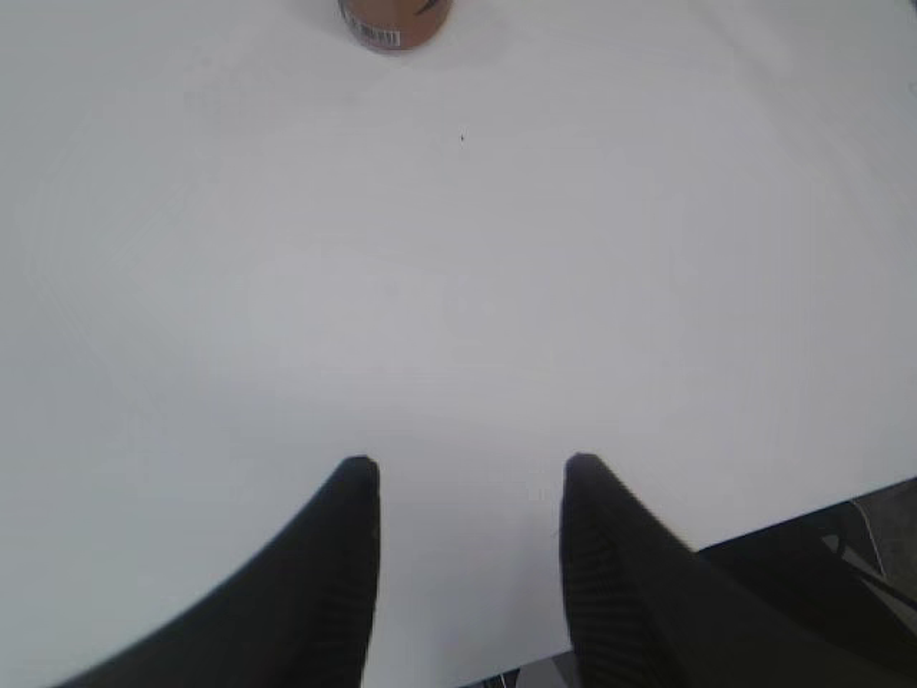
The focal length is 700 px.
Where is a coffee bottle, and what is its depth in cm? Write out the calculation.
Pixel: (387, 25)
Edge pixels: (348, 25), (440, 25)
Apparent size = 440 - 348 = 92 px
Actual size: about 4.4 cm
Distance from the camera = focal length * actual size / apparent size = 700 * 4.4 / 92 = 33.5 cm
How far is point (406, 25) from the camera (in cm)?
32.7
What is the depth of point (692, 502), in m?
0.336
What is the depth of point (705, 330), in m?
0.345
